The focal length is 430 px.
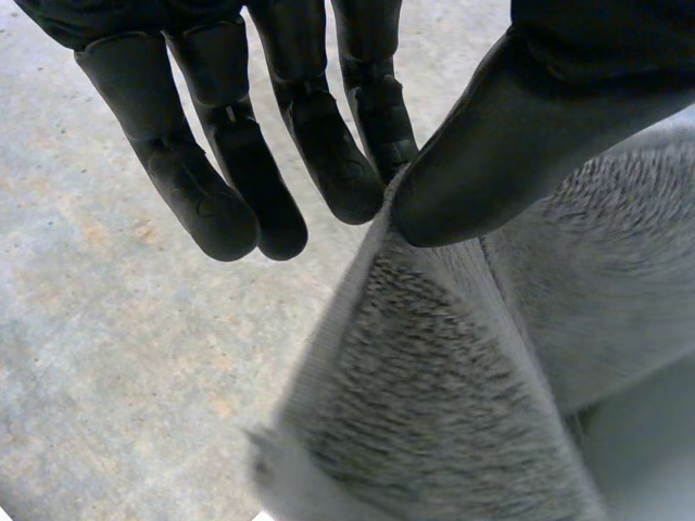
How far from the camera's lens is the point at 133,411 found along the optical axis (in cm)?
56.0

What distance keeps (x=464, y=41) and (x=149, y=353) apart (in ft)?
2.520

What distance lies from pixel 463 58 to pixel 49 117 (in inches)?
27.18

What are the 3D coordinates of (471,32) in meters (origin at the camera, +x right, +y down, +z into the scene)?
(0.237, -0.448, 0.815)

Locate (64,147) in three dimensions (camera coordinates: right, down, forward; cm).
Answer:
(-39.0, -16.1, 58.1)

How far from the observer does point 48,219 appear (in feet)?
1.845

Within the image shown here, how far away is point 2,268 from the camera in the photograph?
54.0cm

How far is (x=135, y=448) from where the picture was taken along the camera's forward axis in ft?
1.820

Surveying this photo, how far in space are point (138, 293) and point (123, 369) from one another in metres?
0.102

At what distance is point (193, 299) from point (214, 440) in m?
0.197

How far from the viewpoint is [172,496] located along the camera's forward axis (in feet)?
1.835

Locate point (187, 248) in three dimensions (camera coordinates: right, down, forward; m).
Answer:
(-0.231, -0.023, 0.608)

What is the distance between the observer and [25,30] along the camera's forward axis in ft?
1.928

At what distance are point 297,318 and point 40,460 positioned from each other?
364mm

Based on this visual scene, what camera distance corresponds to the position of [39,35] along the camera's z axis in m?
0.593

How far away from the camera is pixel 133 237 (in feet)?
1.934

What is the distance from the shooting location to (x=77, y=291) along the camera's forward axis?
56.1cm

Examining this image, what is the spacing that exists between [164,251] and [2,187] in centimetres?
21.5
